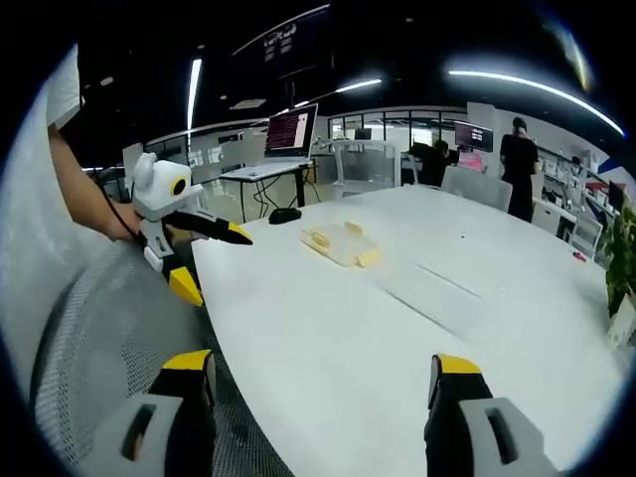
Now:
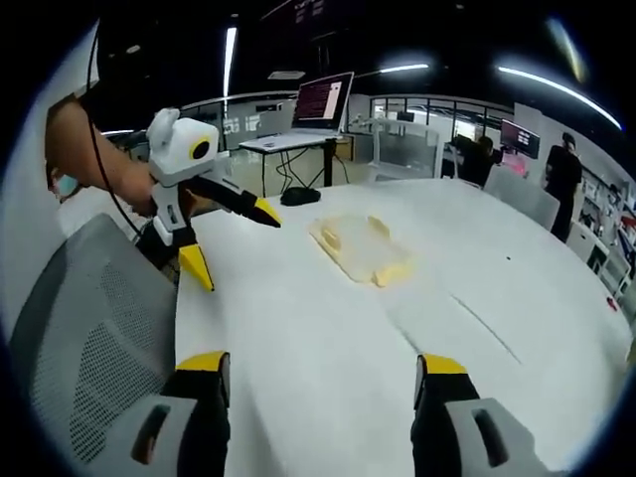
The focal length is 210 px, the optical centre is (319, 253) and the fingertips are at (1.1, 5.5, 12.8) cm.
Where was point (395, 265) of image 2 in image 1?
[370, 252]
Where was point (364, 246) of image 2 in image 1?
[345, 243]
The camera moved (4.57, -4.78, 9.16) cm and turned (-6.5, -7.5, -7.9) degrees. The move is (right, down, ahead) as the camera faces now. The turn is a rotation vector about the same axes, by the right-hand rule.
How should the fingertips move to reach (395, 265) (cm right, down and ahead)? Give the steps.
In image 1: (370, 252)
Lens distortion: small
With the camera's turn undone = (370, 252) rotated by (6.5, 7.5, 7.9) degrees = (402, 237)
Shift in y = 237 - 265 = -28 px
Pixels from centre = 237 - 253 = -16 px
Depth = (focal length · move down - pixels from centre · move ahead) / shift = (210 · (-4.78) - (-16) · 9.16) / (-28) = (-1003.8 - (-146.56)) / (-28) = -857.24 / (-28) = 30.6 cm
Right of the camera ≈ 11.5 cm
Down from the camera ≈ 1.9 cm
From the fingertips = (right, down, depth) - fingertips = (11.5, 1.9, 30.6) - (1.1, 5.5, 12.8) = (10.4, -3.6, 17.8) cm
Between the fingers? no
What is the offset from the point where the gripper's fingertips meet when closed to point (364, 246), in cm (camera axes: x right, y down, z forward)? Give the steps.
In image 1: (345, 243)
Lens distortion: small
With the camera's turn undone = (345, 243) rotated by (6.5, 7.5, 7.9) degrees = (377, 224)
Shift in y = 224 - 246 = -22 px
Pixels from centre = 224 - 253 = -29 px
Depth = (focal length · move down - pixels from centre · move ahead) / shift = (210 · (-4.78) - (-29) · 9.16) / (-22) = (-1003.8 - (-265.64)) / (-22) = -738.16 / (-22) = 33.6 cm
Right of the camera = (x - centre x) · depth / focal length = (364 - 319) · 33.6 / 210 = 7.2 cm
Down from the camera = (y - centre y) · depth / focal length = (246 - 253) · 33.6 / 210 = -1.1 cm
From the fingertips = (right, down, depth) - fingertips = (7.2, -1.1, 33.6) - (1.1, 5.5, 12.8) = (6.1, -6.6, 20.8) cm
Between the fingers? no
